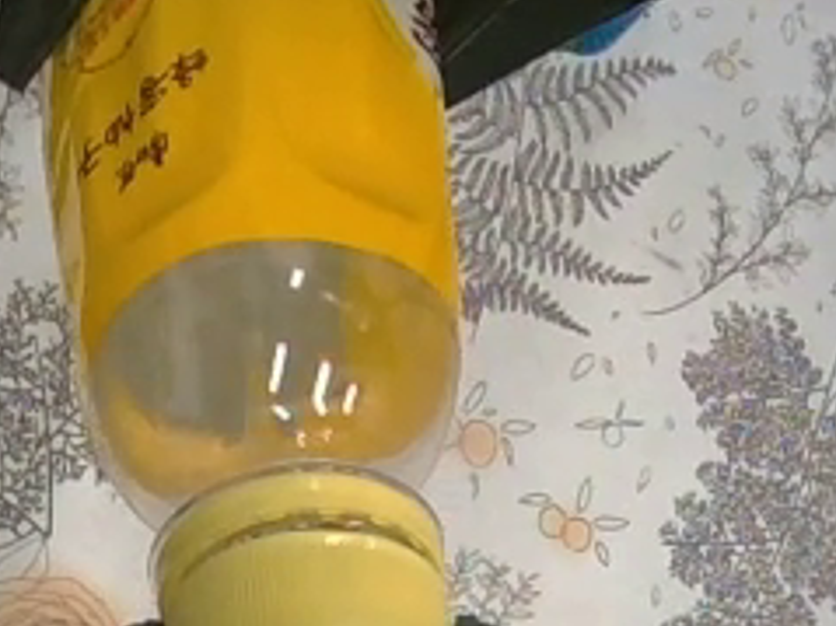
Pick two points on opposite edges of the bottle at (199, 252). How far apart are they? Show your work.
Physical size ≈ 4.9 cm
Endpoints: (63, 269), (452, 222)
Size in pixels = sqrt((452 - 63)^2 + (269 - 222)^2) = 392 px
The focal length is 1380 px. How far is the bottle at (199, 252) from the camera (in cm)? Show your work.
Distance = focal length * physical size / size in pixels = 1380 * 4.9 / 392 = 17.3 cm
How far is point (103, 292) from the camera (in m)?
0.163
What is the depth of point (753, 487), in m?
0.397
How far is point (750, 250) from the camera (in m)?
0.416
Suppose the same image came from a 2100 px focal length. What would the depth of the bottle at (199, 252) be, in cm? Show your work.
Distance = focal length * physical size / size in pixels = 2100 * 4.9 / 392 = 26.2 cm
